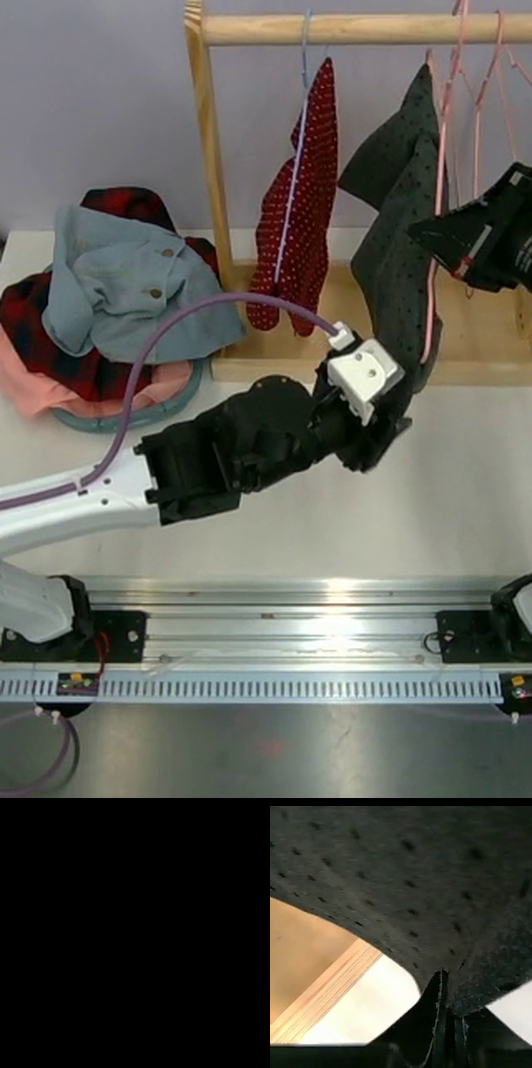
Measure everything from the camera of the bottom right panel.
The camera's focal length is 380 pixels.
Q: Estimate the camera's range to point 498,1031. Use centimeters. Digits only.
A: 8.7
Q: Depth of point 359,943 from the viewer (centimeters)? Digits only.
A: 51.0
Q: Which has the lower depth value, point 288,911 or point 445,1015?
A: point 445,1015
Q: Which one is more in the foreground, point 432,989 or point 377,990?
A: point 432,989
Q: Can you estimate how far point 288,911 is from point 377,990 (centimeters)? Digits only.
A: 20.4
